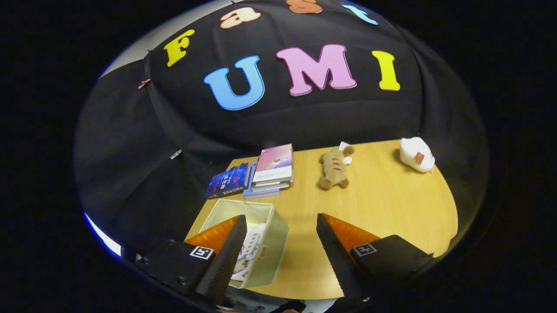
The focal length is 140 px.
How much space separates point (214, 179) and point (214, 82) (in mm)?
639

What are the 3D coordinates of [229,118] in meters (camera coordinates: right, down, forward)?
(-0.311, -0.298, 0.767)

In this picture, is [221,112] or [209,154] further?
[209,154]

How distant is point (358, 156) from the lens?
0.642 m

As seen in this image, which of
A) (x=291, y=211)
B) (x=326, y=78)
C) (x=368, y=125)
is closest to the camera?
(x=291, y=211)

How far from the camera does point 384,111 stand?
61.9 centimetres

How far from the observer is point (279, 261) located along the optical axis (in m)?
0.327

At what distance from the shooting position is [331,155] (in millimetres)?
601

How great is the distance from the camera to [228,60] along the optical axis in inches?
20.42

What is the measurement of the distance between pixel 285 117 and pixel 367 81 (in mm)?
515

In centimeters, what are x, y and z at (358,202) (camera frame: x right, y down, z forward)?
(26.7, 16.4, 43.3)

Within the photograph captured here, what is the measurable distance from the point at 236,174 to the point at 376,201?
25.30 inches

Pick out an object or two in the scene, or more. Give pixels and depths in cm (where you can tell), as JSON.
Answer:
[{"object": "white plush toy", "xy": [417, 154]}, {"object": "dark blue book", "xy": [228, 180], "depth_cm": 67.9}, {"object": "white shoe", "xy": [251, 250]}, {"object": "brown plush toy", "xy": [335, 167], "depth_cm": 53.4}, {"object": "wooden table", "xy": [383, 204], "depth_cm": 38.3}, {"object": "pale green storage box", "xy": [272, 237], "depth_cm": 30.6}]

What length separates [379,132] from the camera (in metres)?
0.707

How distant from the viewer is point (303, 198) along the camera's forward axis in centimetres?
53.3

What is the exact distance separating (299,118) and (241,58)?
0.488 m

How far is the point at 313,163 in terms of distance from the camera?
70.5 cm

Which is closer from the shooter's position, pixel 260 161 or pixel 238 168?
pixel 260 161
